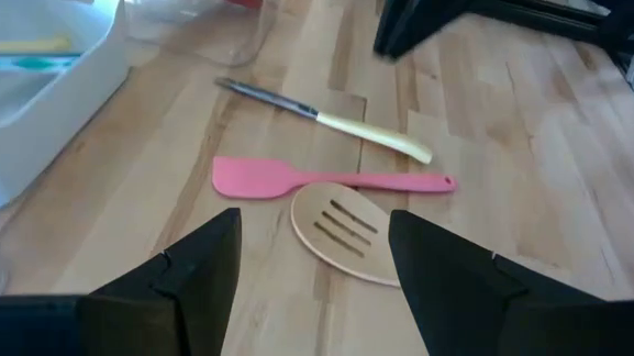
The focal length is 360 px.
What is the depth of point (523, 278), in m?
0.07
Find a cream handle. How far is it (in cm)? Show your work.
Location: (370, 134)
Opposite edges: (319, 112), (432, 156)
Apparent span = √((432 − 319)² + (156 − 112)²) = 121 px
Physical span ≈ 10.9 cm
Depth = focal length × physical span ÷ apparent span = 360 × 10.9 ÷ 121 = 32.4 cm
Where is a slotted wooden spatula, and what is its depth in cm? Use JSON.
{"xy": [343, 230], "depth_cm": 26.3}
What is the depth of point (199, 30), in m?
0.40
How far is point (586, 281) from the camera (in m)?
0.27
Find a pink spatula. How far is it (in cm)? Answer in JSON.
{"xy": [304, 177], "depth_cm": 28.9}
